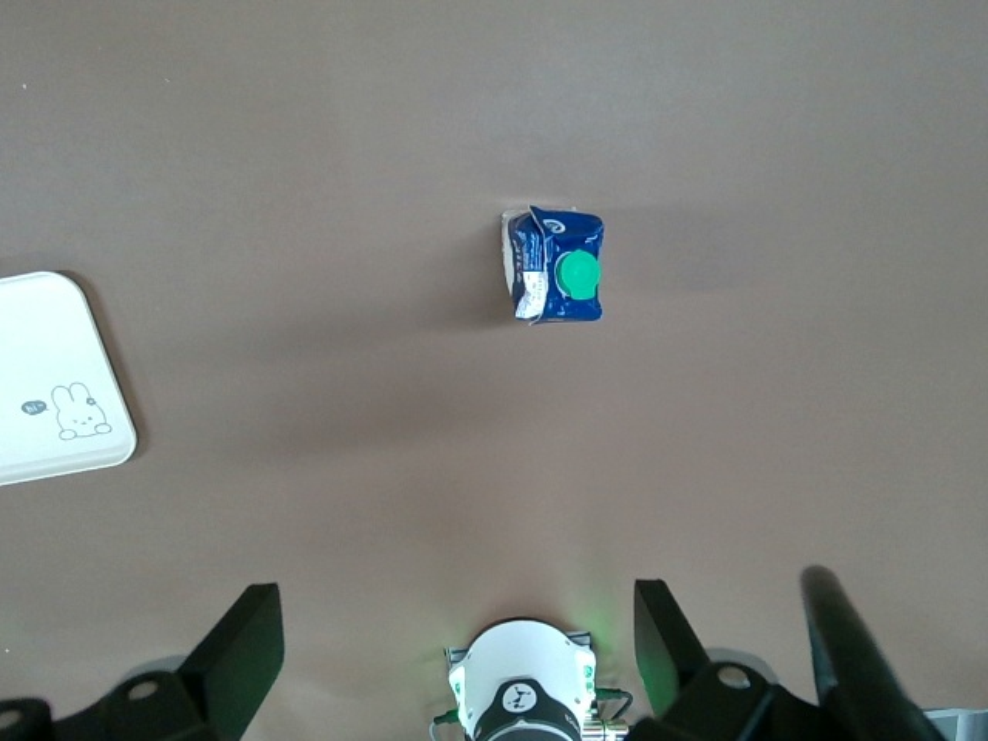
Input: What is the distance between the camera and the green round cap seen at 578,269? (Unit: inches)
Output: I'd estimate 16.8 inches.
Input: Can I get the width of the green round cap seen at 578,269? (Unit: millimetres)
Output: That'd be about 32 millimetres.
